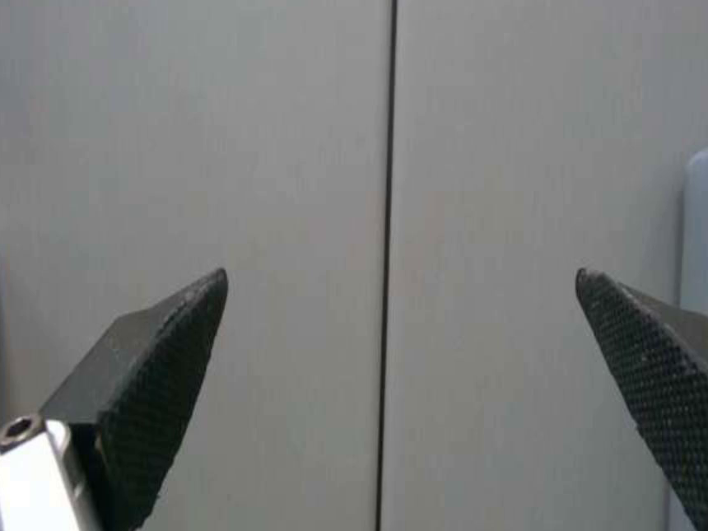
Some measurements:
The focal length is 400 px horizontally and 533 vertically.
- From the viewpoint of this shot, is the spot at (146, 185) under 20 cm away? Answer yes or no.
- no
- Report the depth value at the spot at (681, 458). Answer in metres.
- The camera is 0.080 m from the spot at (681, 458).
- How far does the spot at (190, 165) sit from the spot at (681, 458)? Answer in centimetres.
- Roughly 48.8 cm.
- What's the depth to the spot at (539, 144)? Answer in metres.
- Its depth is about 0.463 m.
